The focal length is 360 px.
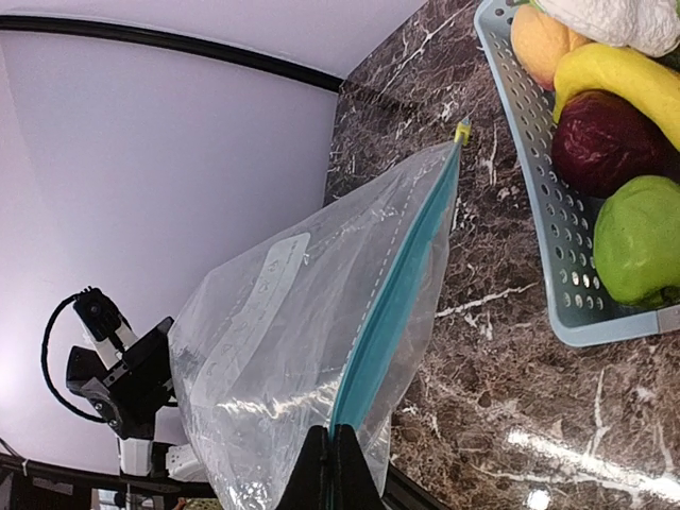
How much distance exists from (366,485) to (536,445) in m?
0.265

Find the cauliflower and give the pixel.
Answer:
[616,16]

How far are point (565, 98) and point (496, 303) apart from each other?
19.3 cm

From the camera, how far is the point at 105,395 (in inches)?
10.68

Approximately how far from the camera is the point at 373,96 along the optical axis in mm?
632

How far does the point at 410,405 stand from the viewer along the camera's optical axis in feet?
1.325

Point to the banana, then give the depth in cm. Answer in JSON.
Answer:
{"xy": [622, 80], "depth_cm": 15.4}

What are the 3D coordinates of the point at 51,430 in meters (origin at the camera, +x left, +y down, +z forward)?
(0.615, 0.386, 0.574)

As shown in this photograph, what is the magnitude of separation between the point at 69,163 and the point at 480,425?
2.777ft

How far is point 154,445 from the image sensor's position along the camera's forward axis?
58.2cm

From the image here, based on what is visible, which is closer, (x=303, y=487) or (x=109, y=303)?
(x=303, y=487)

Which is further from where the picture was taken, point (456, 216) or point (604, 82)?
point (456, 216)

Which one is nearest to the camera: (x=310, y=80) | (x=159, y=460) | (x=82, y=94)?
(x=159, y=460)

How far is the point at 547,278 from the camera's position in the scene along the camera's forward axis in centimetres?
18.5

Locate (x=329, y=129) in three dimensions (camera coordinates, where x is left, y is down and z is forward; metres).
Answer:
(0.001, -0.309, 0.855)

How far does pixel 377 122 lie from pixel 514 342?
0.448m

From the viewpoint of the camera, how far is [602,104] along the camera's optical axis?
17.2cm

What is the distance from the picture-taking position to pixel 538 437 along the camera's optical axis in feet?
0.791

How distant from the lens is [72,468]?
583mm
